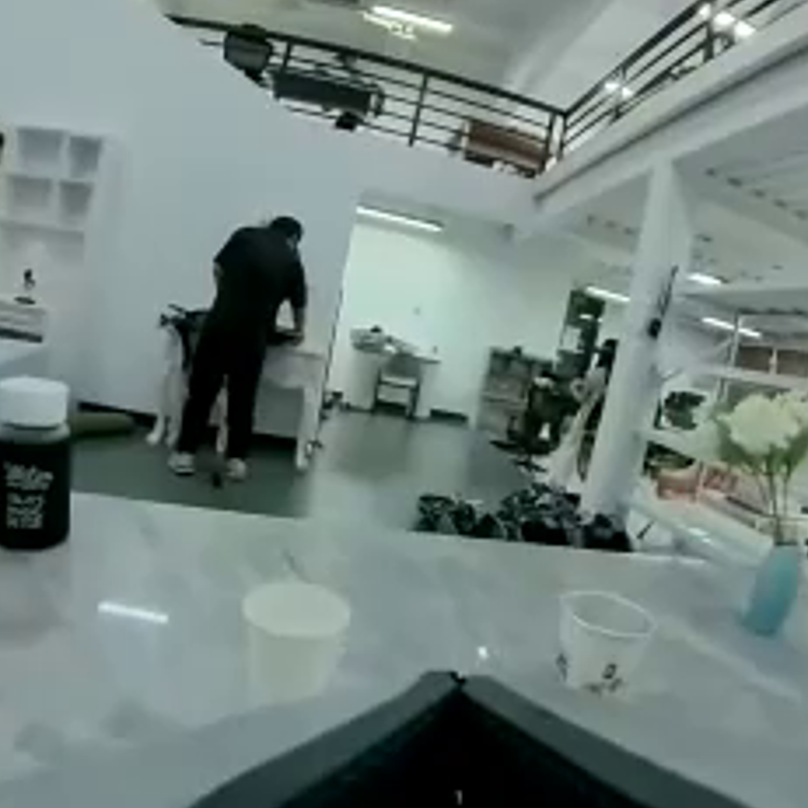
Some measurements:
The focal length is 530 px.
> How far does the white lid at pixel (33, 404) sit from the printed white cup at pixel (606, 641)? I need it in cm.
Approximately 54.3 cm.
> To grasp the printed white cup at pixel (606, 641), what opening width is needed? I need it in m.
That'd be about 0.067 m.
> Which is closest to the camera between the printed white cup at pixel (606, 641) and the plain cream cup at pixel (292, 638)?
The plain cream cup sits closer.
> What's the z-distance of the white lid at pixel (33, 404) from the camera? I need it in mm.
It's roughly 418 mm from the lens.
